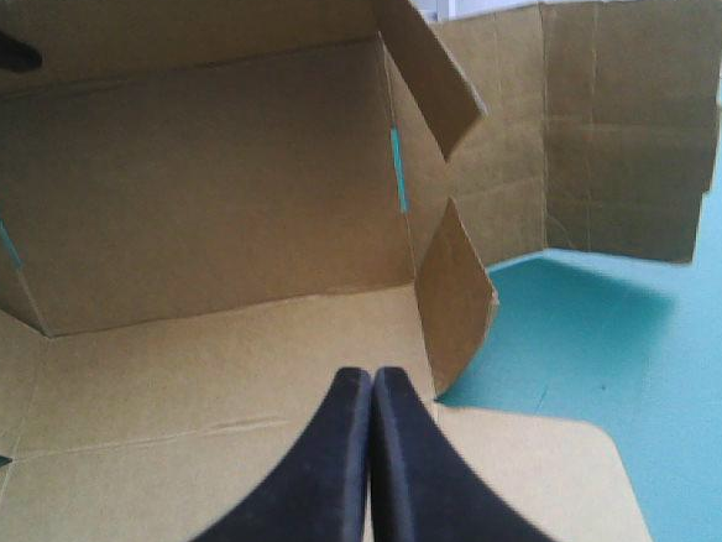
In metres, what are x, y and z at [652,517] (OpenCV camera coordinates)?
(0.156, 0.132, 0.334)

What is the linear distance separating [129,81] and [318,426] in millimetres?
305

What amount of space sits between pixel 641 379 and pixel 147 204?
332 mm

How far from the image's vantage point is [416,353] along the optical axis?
15.96 inches

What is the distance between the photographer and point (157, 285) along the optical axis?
1.428 feet

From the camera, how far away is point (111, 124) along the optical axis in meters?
0.356

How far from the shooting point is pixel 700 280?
1.427 ft

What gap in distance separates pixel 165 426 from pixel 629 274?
13.27 inches

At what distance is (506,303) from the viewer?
0.442 meters

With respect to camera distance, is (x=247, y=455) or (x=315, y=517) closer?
(x=315, y=517)

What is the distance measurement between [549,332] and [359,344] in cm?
13.1

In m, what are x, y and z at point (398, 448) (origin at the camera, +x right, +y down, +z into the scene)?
(0.005, 0.025, 0.089)

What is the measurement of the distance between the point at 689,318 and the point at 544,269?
0.327 feet

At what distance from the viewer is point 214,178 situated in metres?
0.386

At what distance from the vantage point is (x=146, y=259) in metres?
0.419

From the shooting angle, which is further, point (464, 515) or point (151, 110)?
point (151, 110)

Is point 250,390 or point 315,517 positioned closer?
point 315,517

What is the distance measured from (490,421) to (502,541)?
323mm

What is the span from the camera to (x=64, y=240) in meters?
0.402

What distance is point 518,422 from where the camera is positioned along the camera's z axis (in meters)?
0.375

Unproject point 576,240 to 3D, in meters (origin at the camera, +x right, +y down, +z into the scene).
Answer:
(0.166, -0.023, 0.470)
